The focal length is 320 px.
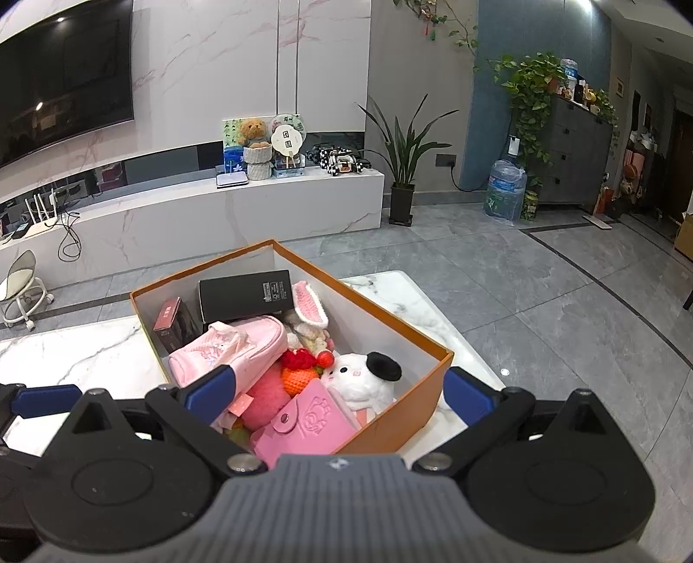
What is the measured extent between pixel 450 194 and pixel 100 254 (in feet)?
7.208

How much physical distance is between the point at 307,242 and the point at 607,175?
337.7 cm

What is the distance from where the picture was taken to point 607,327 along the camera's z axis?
3.643 feet

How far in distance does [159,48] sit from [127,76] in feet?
0.715

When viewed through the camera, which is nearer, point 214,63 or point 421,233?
point 214,63

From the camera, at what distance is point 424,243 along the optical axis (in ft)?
5.395

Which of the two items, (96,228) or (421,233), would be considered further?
(421,233)

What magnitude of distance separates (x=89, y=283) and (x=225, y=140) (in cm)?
99.1

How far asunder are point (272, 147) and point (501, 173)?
1.456m

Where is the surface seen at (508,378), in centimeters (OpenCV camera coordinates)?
(53.3, 27.3, 91.2)

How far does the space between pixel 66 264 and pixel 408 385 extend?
1.673 metres

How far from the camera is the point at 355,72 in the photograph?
146.5 cm

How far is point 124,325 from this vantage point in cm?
45.6

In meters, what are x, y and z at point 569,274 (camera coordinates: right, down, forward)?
(1.253, -0.099, 1.465)

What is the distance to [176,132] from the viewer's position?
132.0 centimetres

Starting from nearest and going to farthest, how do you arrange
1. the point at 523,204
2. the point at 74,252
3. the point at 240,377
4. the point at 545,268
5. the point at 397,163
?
the point at 240,377, the point at 74,252, the point at 545,268, the point at 397,163, the point at 523,204

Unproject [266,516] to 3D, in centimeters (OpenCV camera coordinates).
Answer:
(-1.2, 3.7, 4.3)

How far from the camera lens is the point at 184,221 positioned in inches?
53.12

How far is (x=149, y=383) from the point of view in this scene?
14.53 inches

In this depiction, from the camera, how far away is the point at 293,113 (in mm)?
1490

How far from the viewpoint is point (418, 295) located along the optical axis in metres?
0.559

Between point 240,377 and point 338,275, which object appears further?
point 338,275

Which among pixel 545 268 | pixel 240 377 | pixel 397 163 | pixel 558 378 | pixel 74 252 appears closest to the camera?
pixel 240 377
